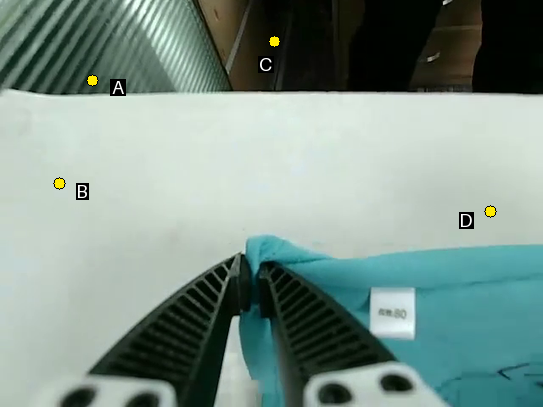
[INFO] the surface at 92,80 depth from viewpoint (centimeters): 72.7
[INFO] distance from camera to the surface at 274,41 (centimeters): 160.8
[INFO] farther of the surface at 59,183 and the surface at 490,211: surface at 59,183
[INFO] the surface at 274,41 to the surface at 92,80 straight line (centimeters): 104.9
